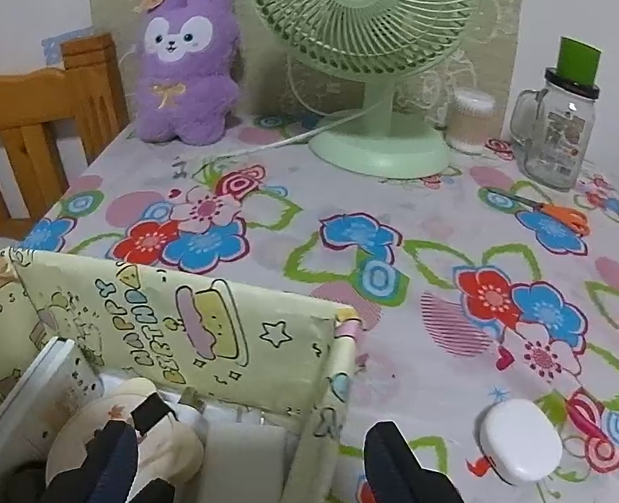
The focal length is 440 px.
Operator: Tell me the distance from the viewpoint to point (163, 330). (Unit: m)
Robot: approximately 0.203m
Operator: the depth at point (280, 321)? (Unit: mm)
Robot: approximately 184mm
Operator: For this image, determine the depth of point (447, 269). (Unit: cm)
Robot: approximately 35.7cm
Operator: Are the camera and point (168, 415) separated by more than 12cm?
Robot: yes
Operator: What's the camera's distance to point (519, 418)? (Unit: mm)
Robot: approximately 226mm
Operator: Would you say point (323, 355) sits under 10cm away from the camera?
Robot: no
